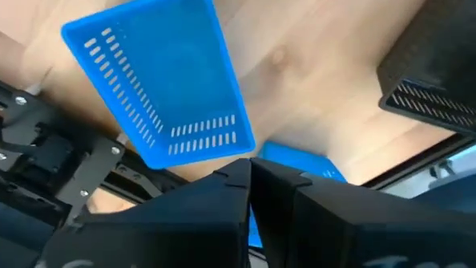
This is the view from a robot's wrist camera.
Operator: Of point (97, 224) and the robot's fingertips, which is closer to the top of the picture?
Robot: the robot's fingertips
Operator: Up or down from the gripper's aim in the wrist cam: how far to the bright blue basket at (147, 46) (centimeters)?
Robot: up by 4.3 centimeters
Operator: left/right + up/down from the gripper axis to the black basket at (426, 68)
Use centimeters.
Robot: right by 18.2 centimeters, then up by 2.4 centimeters
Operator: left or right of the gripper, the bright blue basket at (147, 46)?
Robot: left
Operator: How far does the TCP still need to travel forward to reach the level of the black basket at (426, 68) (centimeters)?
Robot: 15.0 centimeters
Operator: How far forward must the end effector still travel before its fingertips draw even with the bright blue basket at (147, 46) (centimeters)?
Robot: 15.5 centimeters
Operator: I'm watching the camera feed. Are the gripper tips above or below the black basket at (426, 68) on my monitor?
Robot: below
